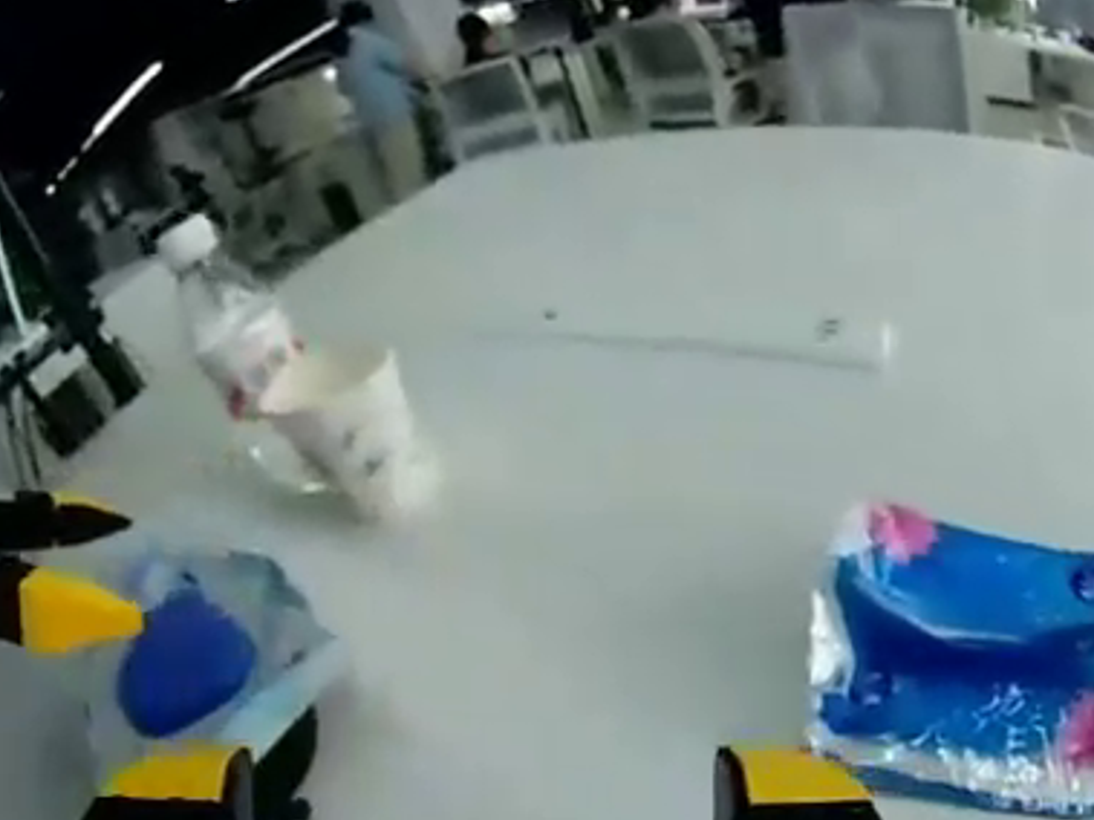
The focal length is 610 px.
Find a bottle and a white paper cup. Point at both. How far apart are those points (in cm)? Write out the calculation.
Bottle: at (241, 336), depth ≈ 30.2 cm
White paper cup: at (336, 402), depth ≈ 27.3 cm
Offset in the image plane ≈ 7.2 cm
Depth offset = 30.2 − 27.3 = 2.9 cm
Distance = √(offset in the image plane² + depth offset²) = √(7.2² + 2.9²) = 7.8 cm
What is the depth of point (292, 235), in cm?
452.8
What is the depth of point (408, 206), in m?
0.906
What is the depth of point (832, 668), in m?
0.158
